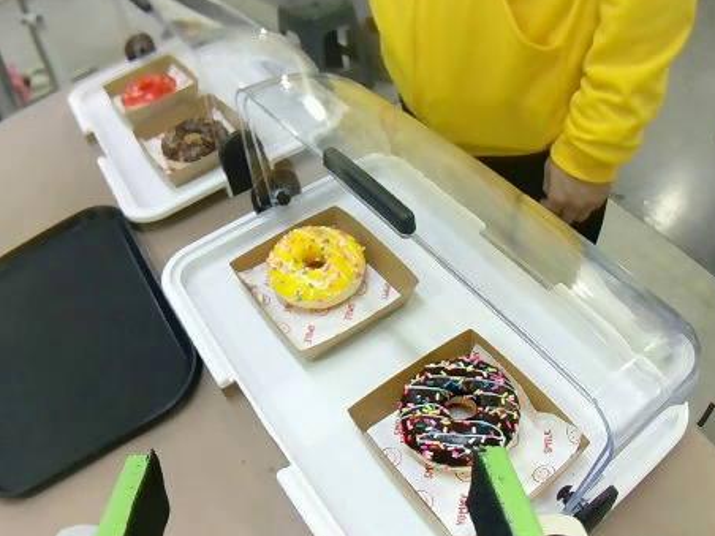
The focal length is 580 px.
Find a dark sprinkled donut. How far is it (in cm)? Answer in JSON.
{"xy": [467, 381], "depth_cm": 45.8}
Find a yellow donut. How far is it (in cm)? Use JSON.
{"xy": [315, 263], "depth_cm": 57.5}
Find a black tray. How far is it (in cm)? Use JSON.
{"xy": [73, 350], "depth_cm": 58.5}
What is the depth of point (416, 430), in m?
0.443
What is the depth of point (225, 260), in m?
0.626
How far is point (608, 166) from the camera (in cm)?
55.7
